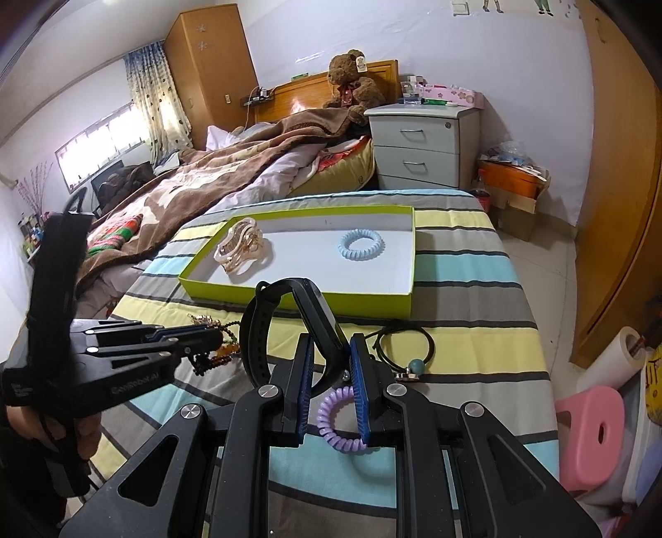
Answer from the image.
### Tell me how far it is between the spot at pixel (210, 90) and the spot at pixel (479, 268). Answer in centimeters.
236.3 centimeters or so.

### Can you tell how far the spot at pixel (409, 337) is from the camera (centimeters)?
20.2 centimeters from the camera.

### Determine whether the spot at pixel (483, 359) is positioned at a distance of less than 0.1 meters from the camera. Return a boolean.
false

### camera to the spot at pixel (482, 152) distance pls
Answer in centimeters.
Estimated at 100.1 centimeters.

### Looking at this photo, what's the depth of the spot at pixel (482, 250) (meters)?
Looks like 0.257 meters.

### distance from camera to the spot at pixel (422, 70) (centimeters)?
Its depth is about 94.5 centimeters.

